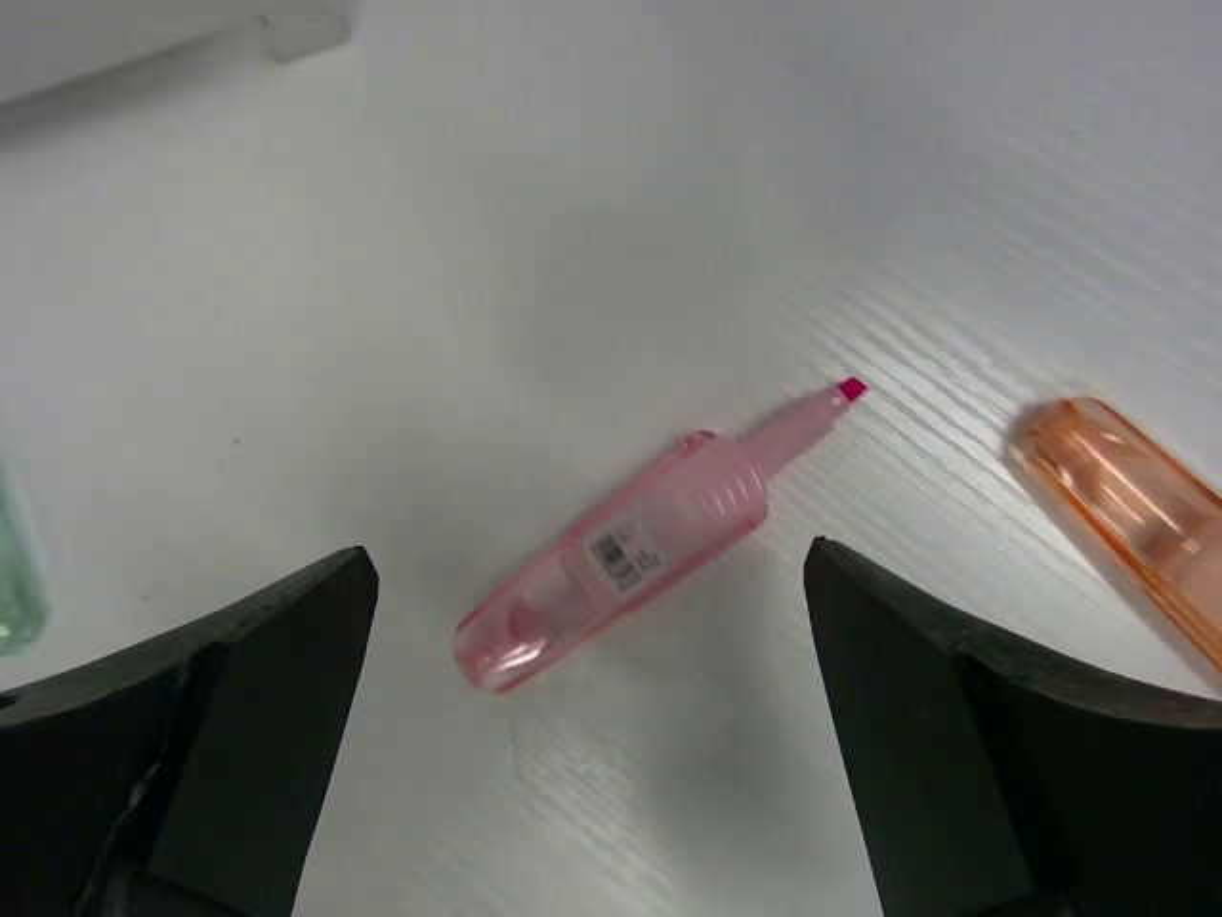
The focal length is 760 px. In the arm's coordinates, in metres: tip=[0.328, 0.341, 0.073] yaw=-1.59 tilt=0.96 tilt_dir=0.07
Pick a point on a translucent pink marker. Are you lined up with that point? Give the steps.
Translucent pink marker: pixel (701, 495)
Going straight down, the gripper lands at: (614, 553)
Gap right in the image ≈ 0.022 m
Gap up in the image ≈ 0.014 m
Image right, in the arm's axes = (cos(yaw), sin(yaw)) = (cos(-1.59), sin(-1.59)) = (-0.019, -1.000)
Image up, in the arm's axes = (-sin(yaw), cos(yaw)) = (1.000, -0.019)
Move = gap right × image right + gap up × image up = 0.022 × (-0.019, -1.000) + 0.014 × (1.000, -0.019) = (0.014, -0.022) m
New position = tip + move = (0.328, 0.341) + (0.014, -0.022) = (0.342, 0.319) m
Length of the move = √(0.014² + (-0.022)²) = 0.026 m
Lined up (within 0.02 m)? 0.026 ≥ 0.02, so no
